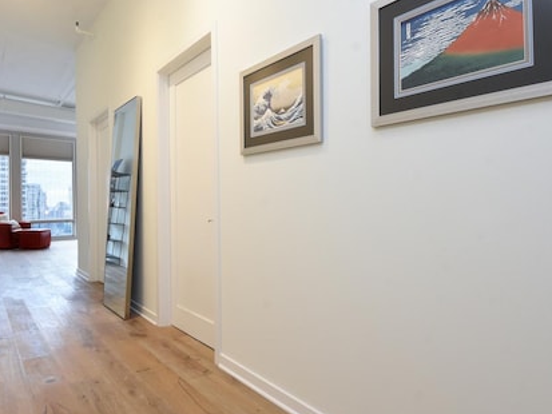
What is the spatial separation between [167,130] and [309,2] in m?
1.72

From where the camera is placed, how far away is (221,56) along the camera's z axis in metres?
2.41

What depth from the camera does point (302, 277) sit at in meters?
1.90

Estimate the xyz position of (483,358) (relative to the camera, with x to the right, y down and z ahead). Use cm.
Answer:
(64, 48, 134)

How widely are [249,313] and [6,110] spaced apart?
7.89 m

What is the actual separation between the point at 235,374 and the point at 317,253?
3.29ft

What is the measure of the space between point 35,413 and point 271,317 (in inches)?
49.9

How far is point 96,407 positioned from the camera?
1852mm

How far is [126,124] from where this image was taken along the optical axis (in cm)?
364

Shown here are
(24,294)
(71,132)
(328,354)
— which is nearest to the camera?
(328,354)

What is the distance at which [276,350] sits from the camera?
80.8 inches

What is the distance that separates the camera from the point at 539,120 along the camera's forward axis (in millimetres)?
1230

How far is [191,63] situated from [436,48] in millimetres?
1995

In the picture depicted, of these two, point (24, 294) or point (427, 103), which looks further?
point (24, 294)

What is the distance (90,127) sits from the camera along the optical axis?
4790mm

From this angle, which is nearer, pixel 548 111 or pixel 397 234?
pixel 548 111

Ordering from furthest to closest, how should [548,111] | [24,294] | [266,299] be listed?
[24,294] > [266,299] > [548,111]

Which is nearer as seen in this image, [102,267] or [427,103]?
[427,103]

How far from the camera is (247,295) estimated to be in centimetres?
224

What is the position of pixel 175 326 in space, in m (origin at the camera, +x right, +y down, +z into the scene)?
(-0.84, 0.98, 3.10)

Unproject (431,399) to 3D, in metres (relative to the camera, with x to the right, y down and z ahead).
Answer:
(0.53, 0.67, 1.46)

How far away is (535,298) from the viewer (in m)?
1.25

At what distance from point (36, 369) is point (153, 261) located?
1.22 m
